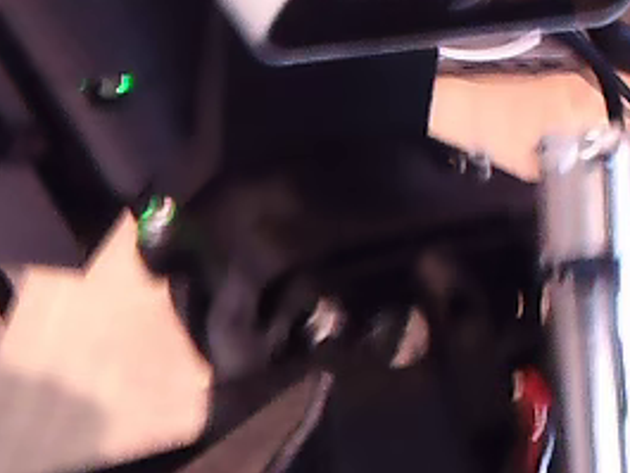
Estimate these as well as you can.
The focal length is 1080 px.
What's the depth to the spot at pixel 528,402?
~18.4 centimetres
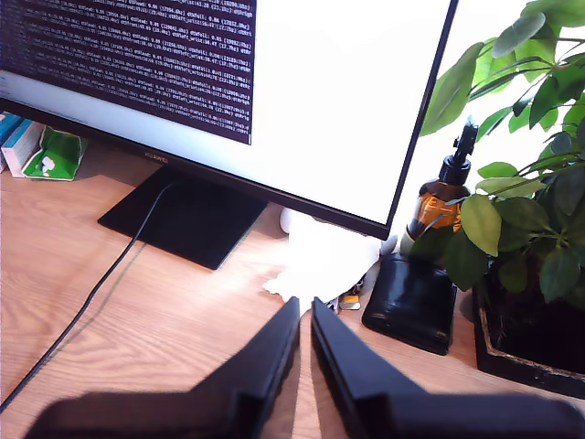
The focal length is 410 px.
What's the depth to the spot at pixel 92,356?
~42.1 centimetres
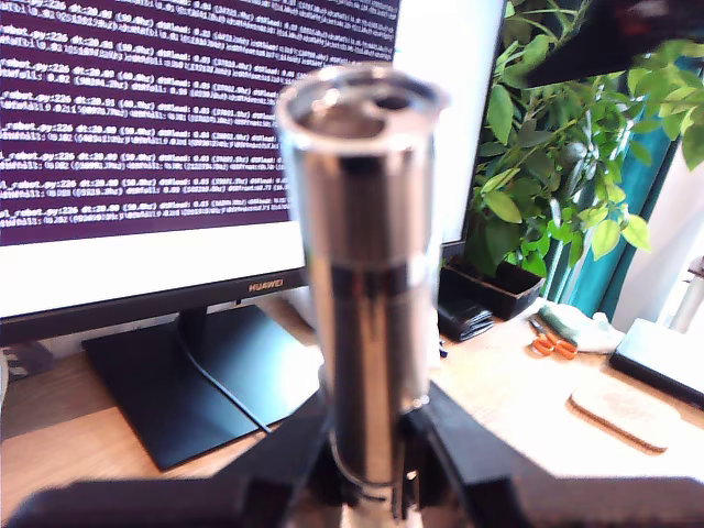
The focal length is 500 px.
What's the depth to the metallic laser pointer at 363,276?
~6.6 centimetres
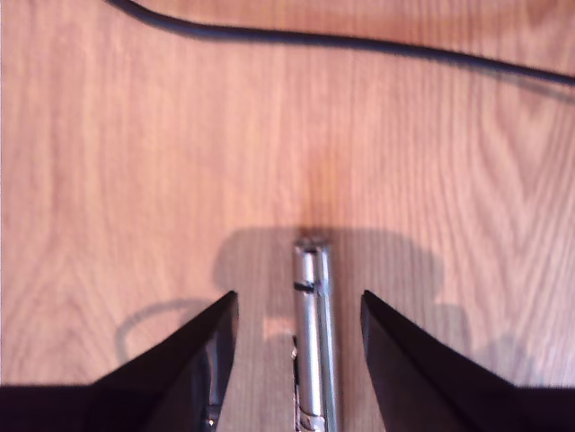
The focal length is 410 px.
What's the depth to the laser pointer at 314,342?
~16.1 centimetres
